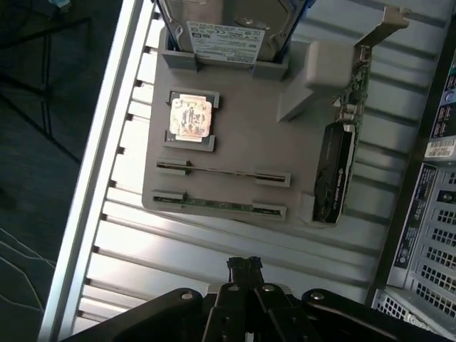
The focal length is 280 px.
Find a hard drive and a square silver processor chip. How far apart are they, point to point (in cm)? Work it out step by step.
Hard drive: pixel (231, 31), depth: about 22.3 cm
Square silver processor chip: pixel (190, 117), depth: about 30.1 cm
Offset across the image: about 6.8 cm
Depth offset = 30.1 - 22.3 = 7.8 cm
Total distance = sqrt(offset across the image^2 + depth offset^2) = sqrt(6.8^2 + 7.8^2) = 10.3 cm
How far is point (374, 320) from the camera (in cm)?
8.4
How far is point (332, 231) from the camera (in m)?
0.326
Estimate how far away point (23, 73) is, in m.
1.109
